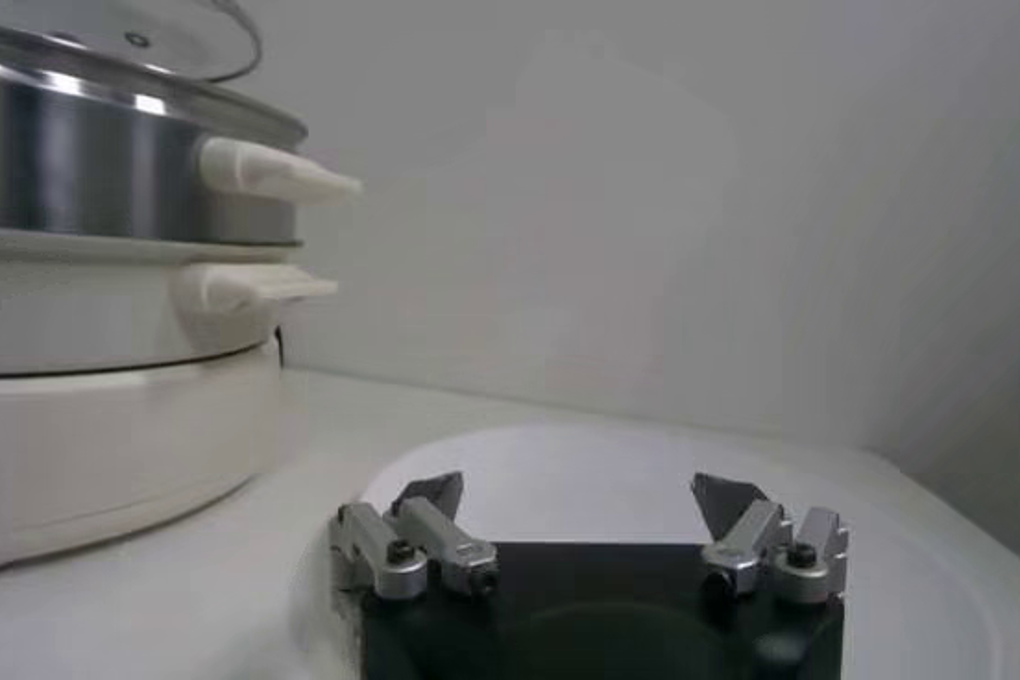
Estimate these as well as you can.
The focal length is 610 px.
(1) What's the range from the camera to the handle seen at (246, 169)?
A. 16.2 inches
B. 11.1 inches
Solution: B
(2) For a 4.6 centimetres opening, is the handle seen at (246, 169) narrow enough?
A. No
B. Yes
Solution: B
